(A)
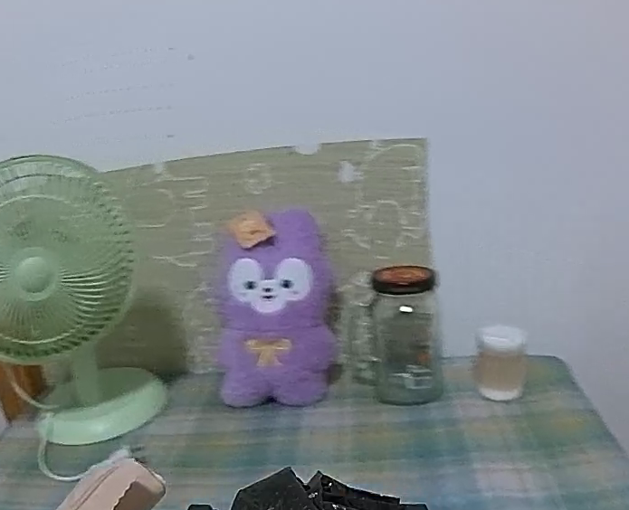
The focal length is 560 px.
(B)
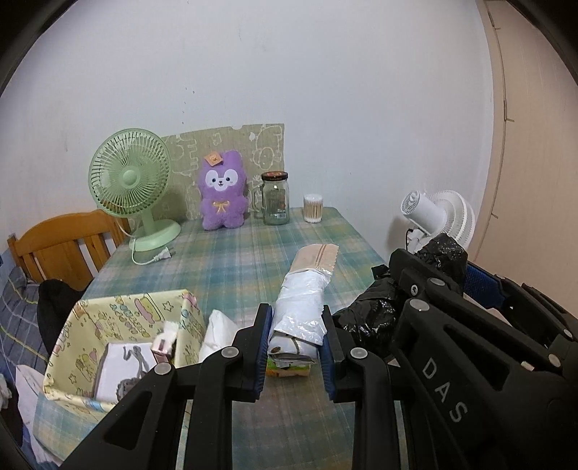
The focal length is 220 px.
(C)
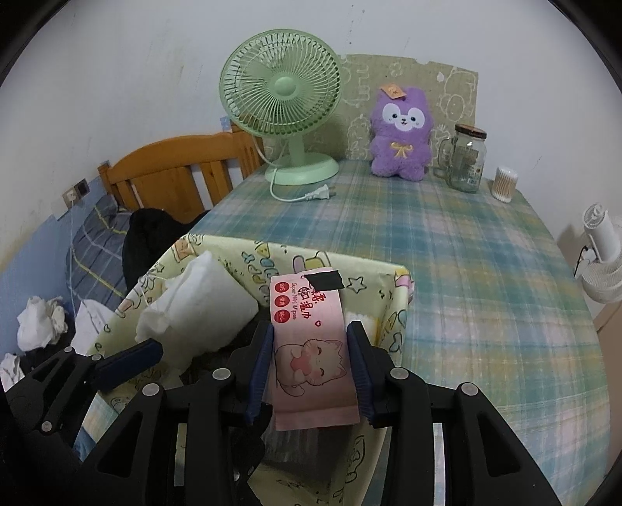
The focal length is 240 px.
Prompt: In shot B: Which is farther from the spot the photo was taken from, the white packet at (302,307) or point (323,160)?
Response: Of the two, the white packet at (302,307) and point (323,160), the farther is point (323,160).

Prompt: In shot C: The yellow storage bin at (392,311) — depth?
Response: The z-distance from the camera to the yellow storage bin at (392,311) is 13.2cm.

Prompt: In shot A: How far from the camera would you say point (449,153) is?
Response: Relative to the camera, point (449,153) sits at a depth of 64.6cm.

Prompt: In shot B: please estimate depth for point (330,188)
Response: The z-distance from the camera to point (330,188) is 71.9cm.

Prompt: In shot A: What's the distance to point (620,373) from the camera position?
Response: Looking through the camera, point (620,373) is about 68.5cm away.

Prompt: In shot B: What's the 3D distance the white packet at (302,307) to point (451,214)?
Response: Taking depth into account, the white packet at (302,307) and point (451,214) are 75.3cm apart.

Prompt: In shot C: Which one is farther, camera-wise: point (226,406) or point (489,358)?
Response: As for point (226,406) and point (489,358), the farther away is point (489,358).

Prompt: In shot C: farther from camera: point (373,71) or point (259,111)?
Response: Depth comparison of point (373,71) and point (259,111): the farther is point (373,71).

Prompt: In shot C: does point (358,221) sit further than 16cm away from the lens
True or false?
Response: true

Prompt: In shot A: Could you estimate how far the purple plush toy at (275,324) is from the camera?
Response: Relative to the camera, the purple plush toy at (275,324) sits at a depth of 59.7cm.

